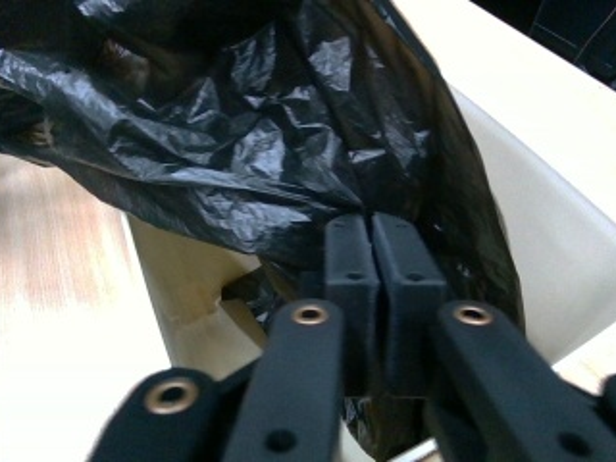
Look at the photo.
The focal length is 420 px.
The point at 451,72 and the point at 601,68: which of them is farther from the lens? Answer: The point at 601,68
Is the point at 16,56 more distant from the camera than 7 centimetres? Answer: Yep
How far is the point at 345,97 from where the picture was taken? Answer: ~12.1 centimetres
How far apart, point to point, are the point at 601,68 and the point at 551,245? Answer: ~163.3 centimetres
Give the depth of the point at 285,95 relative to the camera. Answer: ~13.1 centimetres
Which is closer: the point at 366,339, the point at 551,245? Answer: The point at 366,339
